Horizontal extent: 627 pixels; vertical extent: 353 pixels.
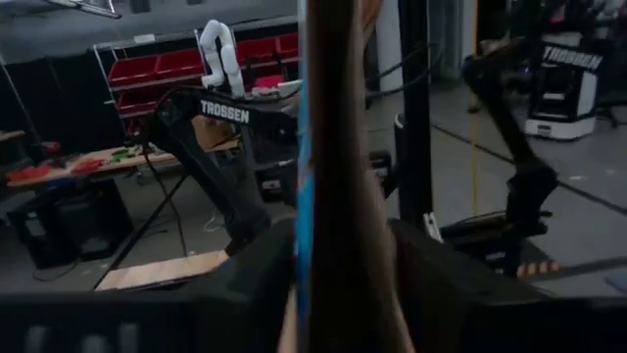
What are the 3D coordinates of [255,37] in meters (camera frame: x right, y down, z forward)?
(-0.793, -1.858, 4.139)

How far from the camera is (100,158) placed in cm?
270.7

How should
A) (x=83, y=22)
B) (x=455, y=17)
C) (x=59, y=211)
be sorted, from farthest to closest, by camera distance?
(x=455, y=17) → (x=83, y=22) → (x=59, y=211)

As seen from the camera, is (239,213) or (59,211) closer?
(239,213)

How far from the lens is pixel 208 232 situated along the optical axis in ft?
8.834

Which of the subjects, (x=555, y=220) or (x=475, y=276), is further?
(x=555, y=220)

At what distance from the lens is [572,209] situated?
2228 mm

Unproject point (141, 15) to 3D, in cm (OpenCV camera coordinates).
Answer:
(-216.1, -203.9, 389.5)

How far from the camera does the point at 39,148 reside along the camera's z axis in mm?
2678

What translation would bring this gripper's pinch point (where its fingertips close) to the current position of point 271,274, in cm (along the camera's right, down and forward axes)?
(-2.0, 0.2, -3.9)

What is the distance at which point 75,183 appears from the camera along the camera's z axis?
262.2cm

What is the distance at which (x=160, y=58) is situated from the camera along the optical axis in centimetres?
389.8

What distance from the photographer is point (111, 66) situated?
12.683ft

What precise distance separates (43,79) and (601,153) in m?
6.078

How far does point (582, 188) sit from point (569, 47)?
8.286ft

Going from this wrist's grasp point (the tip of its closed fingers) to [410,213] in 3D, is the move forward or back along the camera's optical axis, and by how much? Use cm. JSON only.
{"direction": "forward", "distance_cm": 54.8}

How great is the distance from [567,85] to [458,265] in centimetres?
439.5

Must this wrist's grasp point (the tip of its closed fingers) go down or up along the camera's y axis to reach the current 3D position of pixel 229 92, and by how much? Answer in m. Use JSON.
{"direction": "up", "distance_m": 0.705}

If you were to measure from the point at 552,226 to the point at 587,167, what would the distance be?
1.226 m

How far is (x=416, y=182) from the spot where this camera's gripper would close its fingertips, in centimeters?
54.0

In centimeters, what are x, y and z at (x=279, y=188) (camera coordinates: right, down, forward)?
(-4.9, 1.2, 43.4)

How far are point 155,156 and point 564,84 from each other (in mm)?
4168

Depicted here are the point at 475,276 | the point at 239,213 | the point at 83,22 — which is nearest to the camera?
the point at 475,276

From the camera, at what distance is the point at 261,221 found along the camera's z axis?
646 millimetres

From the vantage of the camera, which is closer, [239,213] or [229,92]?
[239,213]

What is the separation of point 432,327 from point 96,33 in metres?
5.017

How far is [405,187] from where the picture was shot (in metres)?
0.629
